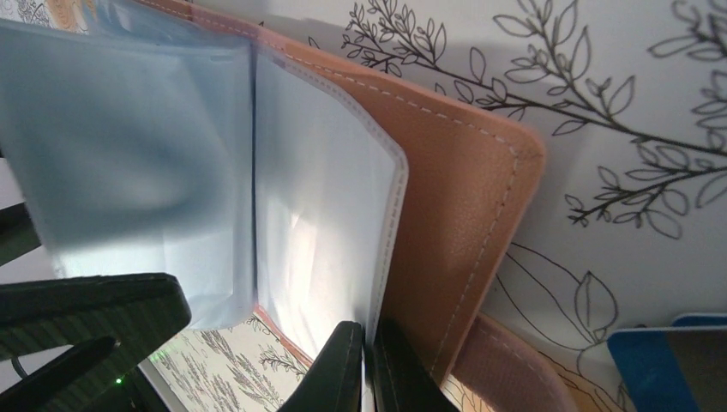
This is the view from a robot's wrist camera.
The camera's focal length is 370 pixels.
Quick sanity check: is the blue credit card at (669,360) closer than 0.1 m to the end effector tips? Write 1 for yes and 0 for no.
1
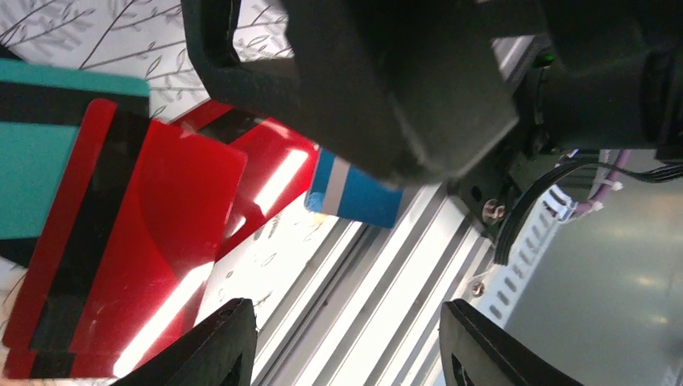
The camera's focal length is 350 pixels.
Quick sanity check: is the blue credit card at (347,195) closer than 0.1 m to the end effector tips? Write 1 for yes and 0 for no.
1
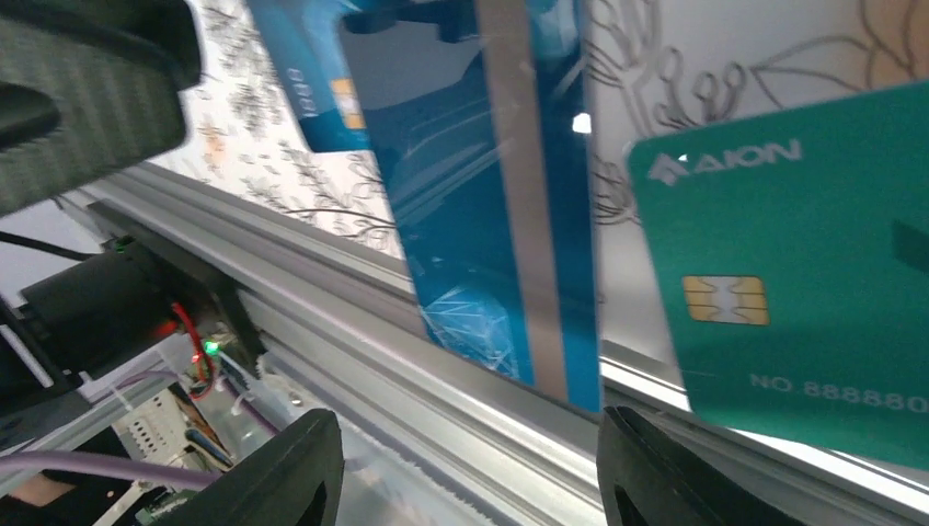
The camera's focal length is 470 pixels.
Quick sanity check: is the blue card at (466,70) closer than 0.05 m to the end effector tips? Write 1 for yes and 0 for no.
0
